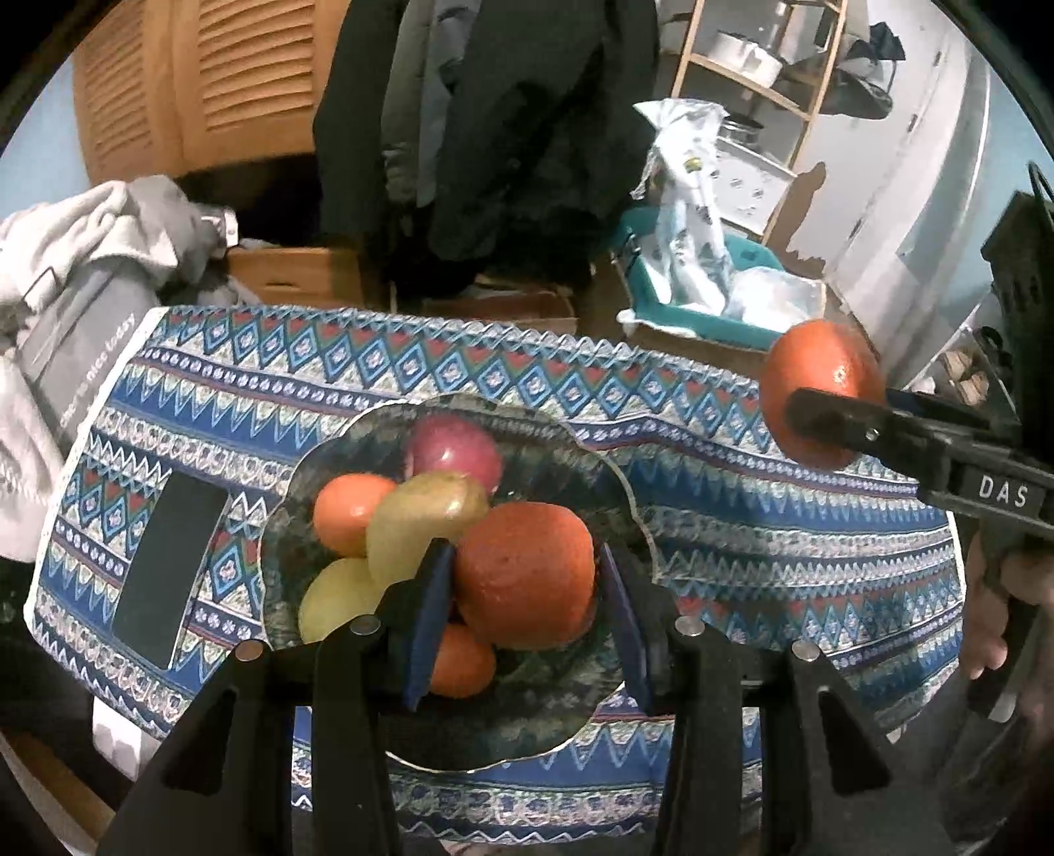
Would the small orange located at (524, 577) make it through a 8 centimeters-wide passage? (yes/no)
Yes
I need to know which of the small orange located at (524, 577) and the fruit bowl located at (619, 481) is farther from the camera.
The fruit bowl
